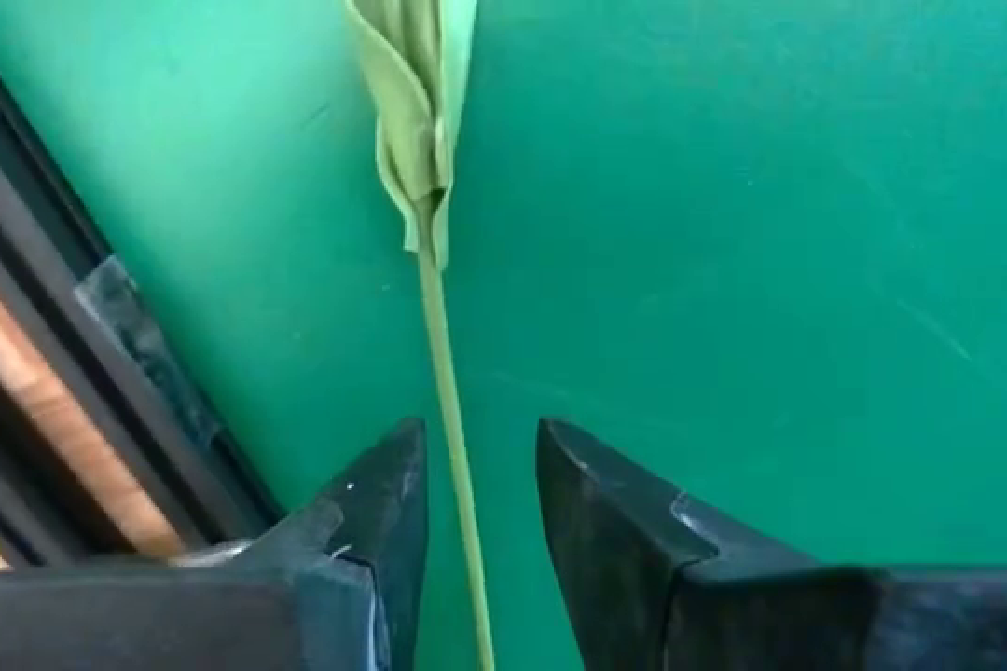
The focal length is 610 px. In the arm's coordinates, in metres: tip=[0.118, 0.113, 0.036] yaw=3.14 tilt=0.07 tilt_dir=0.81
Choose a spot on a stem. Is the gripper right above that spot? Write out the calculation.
Stem: pixel (439, 355)
Where the gripper would land: (474, 335)
Gap right in the image ≈ -0.010 m
Gap up in the image ≈ -0.005 m
Image right, in the arm's axes = (cos(yaw), sin(yaw)) = (cos(3.14), sin(3.14)) = (-1.000, 0.002)
Image up, in the arm's axes = (-sin(yaw), cos(yaw)) = (-0.002, -1.000)
Move = gap right · image right + gap up · image up = -0.010 · (-1.000, 0.002) + (-0.005) · (-0.002, -1.000) = (0.010, 0.005) m
Goal = tip + move = (0.118, 0.113) + (0.010, 0.005) = (0.128, 0.118) m
Length of the move = √(0.010² + 0.005²) = 0.011 m
Lined up (within 0.02 m)? 0.011 < 0.02, so yes
